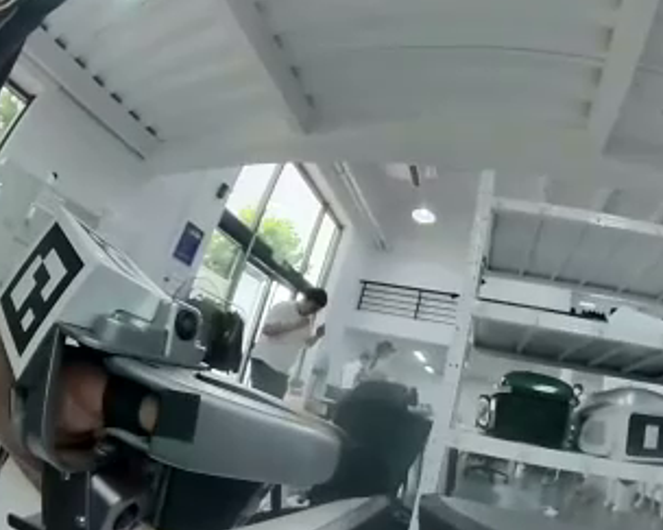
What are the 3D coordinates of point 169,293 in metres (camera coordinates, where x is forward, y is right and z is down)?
(3.665, -1.807, 0.266)

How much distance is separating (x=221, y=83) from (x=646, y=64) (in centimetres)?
264.9

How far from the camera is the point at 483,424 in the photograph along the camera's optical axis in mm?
1006

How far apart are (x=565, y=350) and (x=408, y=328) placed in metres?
5.30

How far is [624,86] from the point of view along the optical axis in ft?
3.72

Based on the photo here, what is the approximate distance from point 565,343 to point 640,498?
12.672 ft

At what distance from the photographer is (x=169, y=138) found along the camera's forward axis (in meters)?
3.21

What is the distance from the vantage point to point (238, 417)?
0.392ft

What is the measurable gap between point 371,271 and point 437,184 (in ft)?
7.82

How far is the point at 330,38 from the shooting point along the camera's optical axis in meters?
1.82

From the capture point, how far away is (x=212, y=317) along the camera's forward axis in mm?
4045

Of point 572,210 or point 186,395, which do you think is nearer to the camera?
point 186,395

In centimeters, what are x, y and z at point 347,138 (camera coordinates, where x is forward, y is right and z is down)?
(229.5, 9.0, -87.3)

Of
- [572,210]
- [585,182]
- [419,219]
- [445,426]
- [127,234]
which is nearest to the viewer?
[445,426]

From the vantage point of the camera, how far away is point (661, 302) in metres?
1.14

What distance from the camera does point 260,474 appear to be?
11.4 centimetres

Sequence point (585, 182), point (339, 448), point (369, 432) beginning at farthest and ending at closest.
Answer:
point (585, 182) → point (369, 432) → point (339, 448)

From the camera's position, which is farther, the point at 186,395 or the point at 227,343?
the point at 227,343

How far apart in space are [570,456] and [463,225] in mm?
5533

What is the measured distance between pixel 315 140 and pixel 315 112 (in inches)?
8.64

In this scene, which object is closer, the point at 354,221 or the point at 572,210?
the point at 572,210

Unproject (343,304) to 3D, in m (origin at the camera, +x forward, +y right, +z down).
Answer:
(6.942, 0.235, 0.813)

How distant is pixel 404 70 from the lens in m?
1.86
